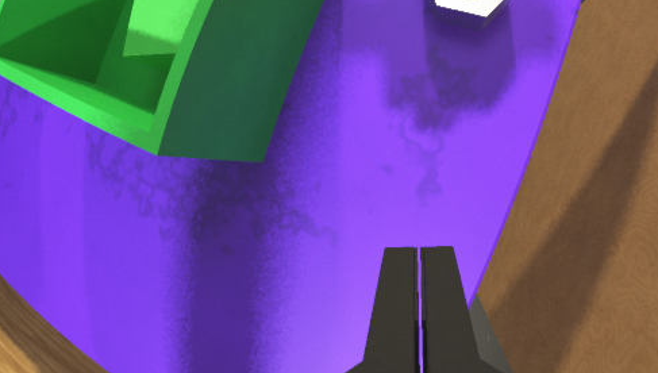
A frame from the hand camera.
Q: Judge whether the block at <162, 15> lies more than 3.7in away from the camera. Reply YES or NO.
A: YES.
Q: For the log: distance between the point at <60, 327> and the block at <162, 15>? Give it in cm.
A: 22.8
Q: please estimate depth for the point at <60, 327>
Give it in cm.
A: 24.5
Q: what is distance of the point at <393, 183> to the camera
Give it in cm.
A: 18.8
